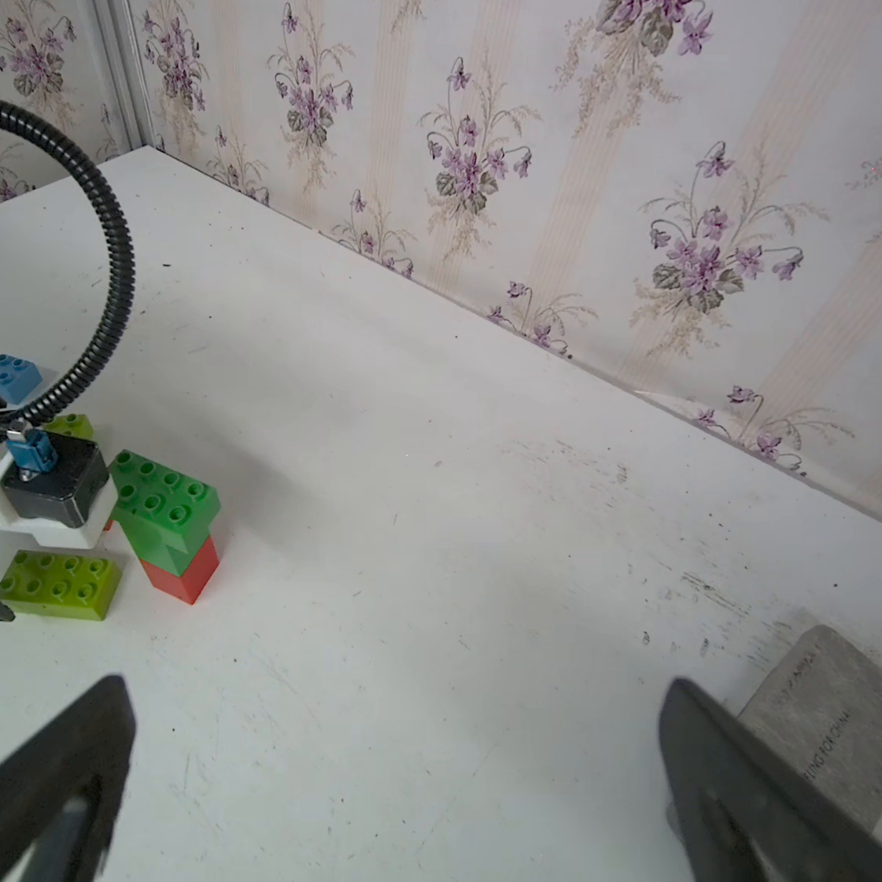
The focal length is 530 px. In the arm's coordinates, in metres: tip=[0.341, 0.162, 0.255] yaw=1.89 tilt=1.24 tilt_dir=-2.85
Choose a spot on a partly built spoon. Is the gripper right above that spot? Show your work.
Partly built spoon: pixel (167, 511)
Spot straight below the gripper: (346, 877)
Error right in the image ≈ -0.109 m
Error up in the image ≈ 0.135 m
Image right, in the arm's axes = (cos(yaw), sin(yaw)) = (cos(1.89), sin(1.89)) = (-0.314, 0.949)
Image up, in the arm's axes = (-sin(yaw), cos(yaw)) = (-0.949, -0.314)
Move = error right × image right + error up × image up = -0.109 × (-0.314, 0.949) + 0.135 × (-0.949, -0.314) = (-0.094, -0.146) m
Target = tip + move = (0.341, 0.162) + (-0.094, -0.146) = (0.247, 0.016) m
Distance to move = √((-0.094)² + (-0.146)²) = 0.174 m
Lined up (within 0.02 m)? 0.174 ≥ 0.02, so no
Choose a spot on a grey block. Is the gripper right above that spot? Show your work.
Grey block: pixel (823, 722)
Spot straight below the gripper: (346, 877)
Error right in the image ≈ 0.269 m
Error up in the image ≈ 0.065 m
Image right, in the arm's axes = (cos(yaw), sin(yaw)) = (cos(1.89), sin(1.89)) = (-0.314, 0.949)
Image up, in the arm's axes = (-sin(yaw), cos(yaw)) = (-0.949, -0.314)
Move = error right × image right + error up × image up = 0.269 × (-0.314, 0.949) + 0.065 × (-0.949, -0.314) = (-0.146, 0.235) m
Target = tip + move = (0.341, 0.162) + (-0.146, 0.235) = (0.195, 0.397) m
Distance to move = √((-0.146)² + 0.235²) = 0.277 m
Lined up (within 0.02 m)? 0.277 ≥ 0.02, so no
